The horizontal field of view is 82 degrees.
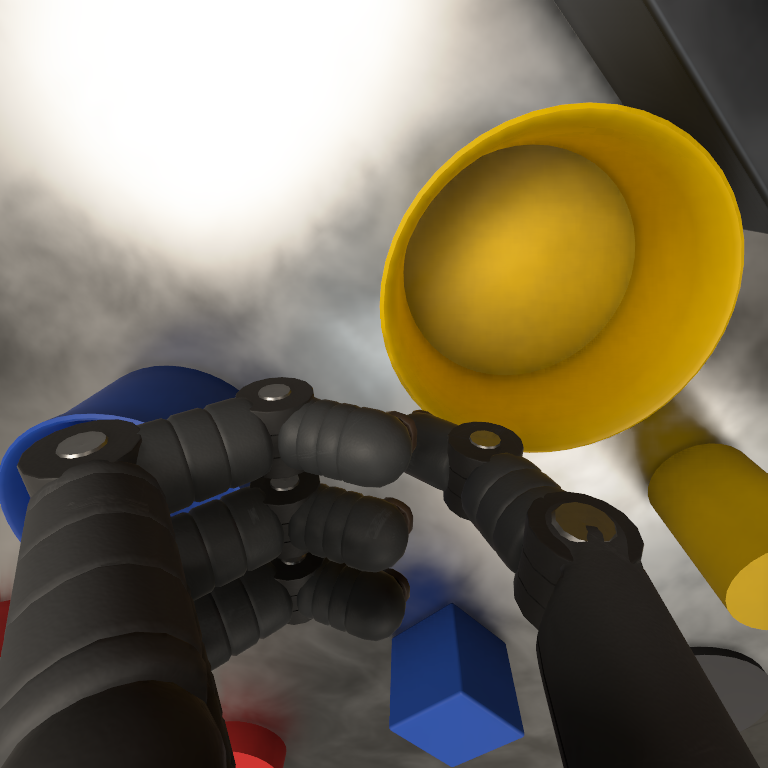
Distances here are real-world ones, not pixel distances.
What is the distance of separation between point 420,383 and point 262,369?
9.9 centimetres

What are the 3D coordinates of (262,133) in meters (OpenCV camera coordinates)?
(-0.051, -0.105, 0.185)

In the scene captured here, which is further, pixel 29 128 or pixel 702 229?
pixel 29 128

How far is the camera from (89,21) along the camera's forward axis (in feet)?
0.559

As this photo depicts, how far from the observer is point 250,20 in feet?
0.552

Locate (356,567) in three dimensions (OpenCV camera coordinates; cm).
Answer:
(-0.6, 3.9, 9.4)

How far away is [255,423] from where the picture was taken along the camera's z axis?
8.4 cm

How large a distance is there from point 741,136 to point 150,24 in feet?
0.698

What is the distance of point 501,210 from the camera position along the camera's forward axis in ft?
0.627

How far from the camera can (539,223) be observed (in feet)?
0.632

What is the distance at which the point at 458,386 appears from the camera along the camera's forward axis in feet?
0.660

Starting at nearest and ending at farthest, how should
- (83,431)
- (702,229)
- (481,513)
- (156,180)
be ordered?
1. (83,431)
2. (481,513)
3. (702,229)
4. (156,180)

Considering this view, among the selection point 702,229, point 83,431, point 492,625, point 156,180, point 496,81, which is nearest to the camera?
point 83,431

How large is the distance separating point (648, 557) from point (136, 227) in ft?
1.133

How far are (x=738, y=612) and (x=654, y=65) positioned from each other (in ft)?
0.738

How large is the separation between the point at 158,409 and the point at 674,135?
0.212m

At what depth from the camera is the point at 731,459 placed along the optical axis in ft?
0.747

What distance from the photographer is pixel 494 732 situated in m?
0.268

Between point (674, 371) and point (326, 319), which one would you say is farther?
point (326, 319)

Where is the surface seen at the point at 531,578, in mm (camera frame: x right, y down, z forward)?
(29, 38, 87)

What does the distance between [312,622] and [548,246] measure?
29.6 cm

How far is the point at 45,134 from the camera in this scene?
0.619 feet

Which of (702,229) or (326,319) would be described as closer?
(702,229)
